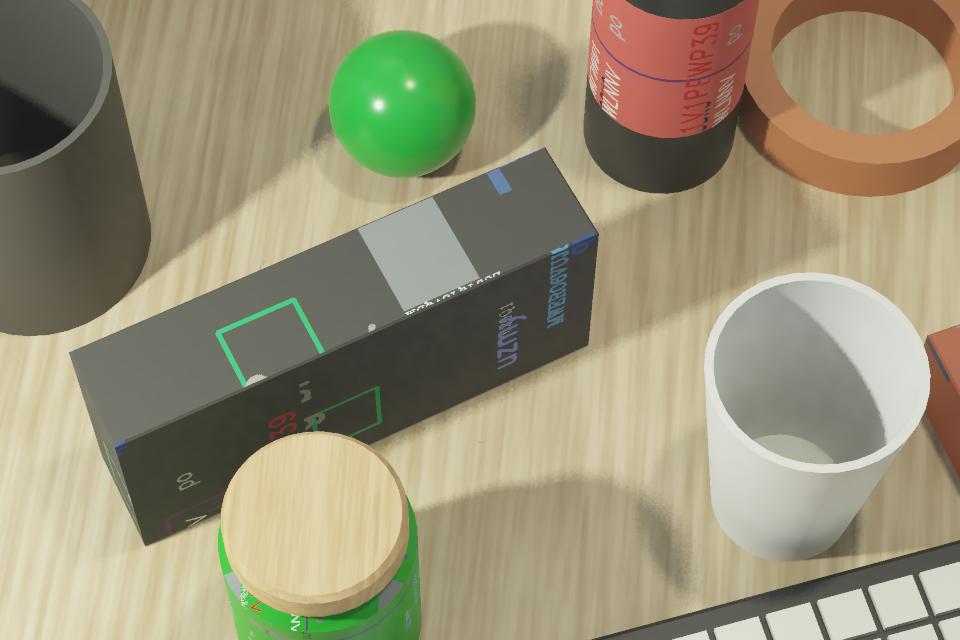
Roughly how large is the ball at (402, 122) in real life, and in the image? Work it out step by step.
Physical size ≈ 5.6 cm
Edges: (402, 30), (402, 177)
Size in the image = 177 − 30 = 147 px
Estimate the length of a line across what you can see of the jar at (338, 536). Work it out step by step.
Physical size ≈ 6.5 cm
Edges: (218, 536), (417, 536)
Size in the image = 417 − 218 = 199 px
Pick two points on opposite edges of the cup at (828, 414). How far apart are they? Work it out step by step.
Physical size ≈ 7.0 cm
Edges: (707, 421), (924, 410)
Size in the image = √((924 − 707)² + (421 − 410)²) = 217 px
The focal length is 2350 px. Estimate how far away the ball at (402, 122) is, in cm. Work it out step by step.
Distance from the camera = focal length × physical size ÷ size in the image = 2350 × 5.6 ÷ 147 = 89.5 cm
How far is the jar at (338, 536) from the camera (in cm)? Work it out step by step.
Distance from the camera = focal length × physical size ÷ size in the image = 2350 × 6.5 ÷ 199 = 76.8 cm
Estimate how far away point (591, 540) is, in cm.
84.6
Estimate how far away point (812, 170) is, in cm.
91.0
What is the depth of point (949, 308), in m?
0.89
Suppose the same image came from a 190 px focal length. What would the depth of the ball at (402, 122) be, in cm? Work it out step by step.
Distance from the camera = focal length × physical size ÷ size in the image = 190 × 5.6 ÷ 147 = 7.2 cm
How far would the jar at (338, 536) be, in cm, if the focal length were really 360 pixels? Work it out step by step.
Distance from the camera = focal length × physical size ÷ size in the image = 360 × 6.5 ÷ 199 = 11.8 cm
